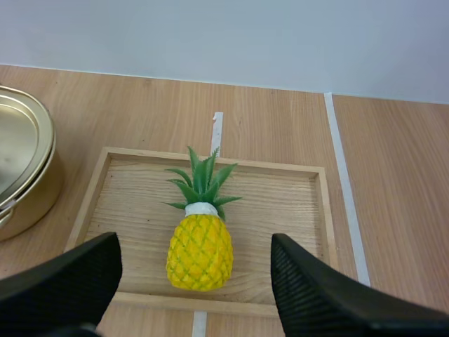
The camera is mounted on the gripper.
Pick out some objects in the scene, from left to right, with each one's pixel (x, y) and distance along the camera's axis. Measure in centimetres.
- gold metal pot: [31, 174]; 23.4 cm
- wooden tray: [127, 191]; 30.3 cm
- yellow toy pineapple: [200, 257]; 21.5 cm

